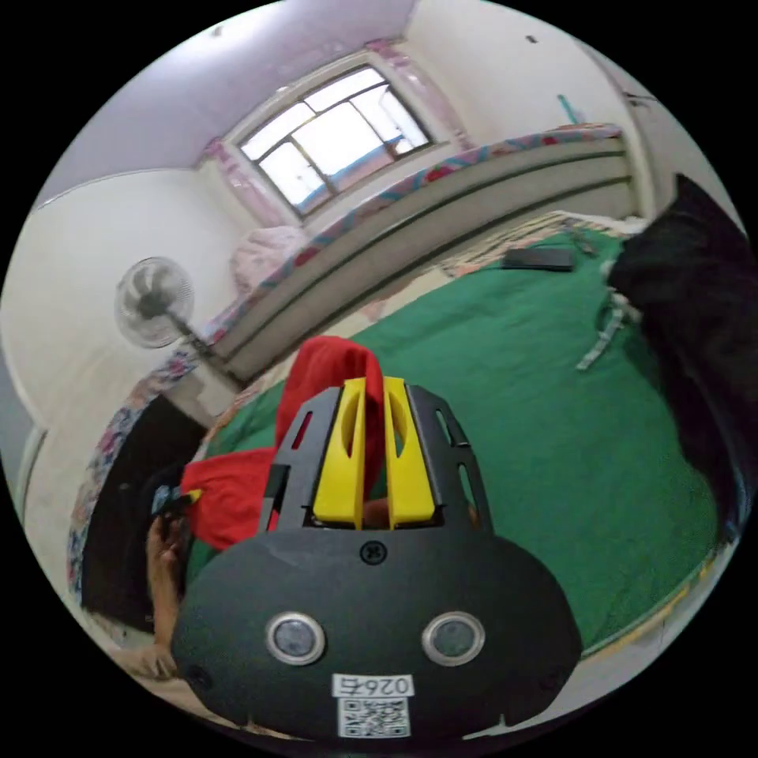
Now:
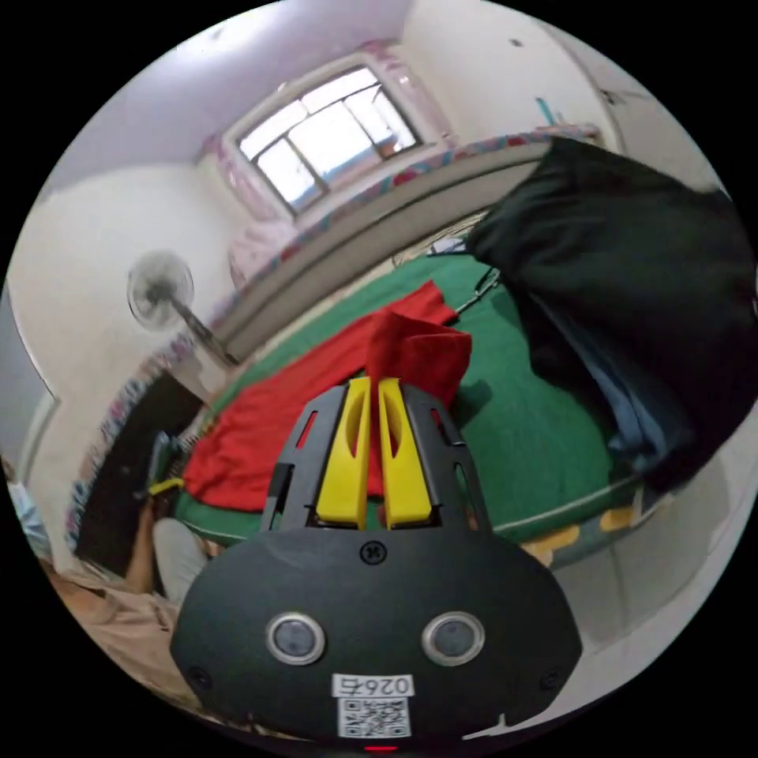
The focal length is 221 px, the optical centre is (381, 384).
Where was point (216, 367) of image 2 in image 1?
[220, 387]
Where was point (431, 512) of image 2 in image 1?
on the gripper
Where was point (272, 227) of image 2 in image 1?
[279, 232]
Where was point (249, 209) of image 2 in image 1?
[253, 213]
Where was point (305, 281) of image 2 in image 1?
[323, 290]
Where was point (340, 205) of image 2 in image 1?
[364, 204]
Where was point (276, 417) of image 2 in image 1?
hidden
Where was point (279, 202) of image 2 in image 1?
[284, 206]
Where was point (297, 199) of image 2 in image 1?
[303, 202]
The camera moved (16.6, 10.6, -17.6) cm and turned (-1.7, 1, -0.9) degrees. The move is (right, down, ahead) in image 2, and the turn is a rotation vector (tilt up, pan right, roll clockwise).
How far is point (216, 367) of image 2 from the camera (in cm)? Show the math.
In image 1: (220, 387)
Lens distortion: too large to triangulate
Depth by eye ≈ 171.2 cm
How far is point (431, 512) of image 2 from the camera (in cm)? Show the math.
In image 1: it moves with the camera, so can't triangulate
Depth by eye ≈ 6.1 cm
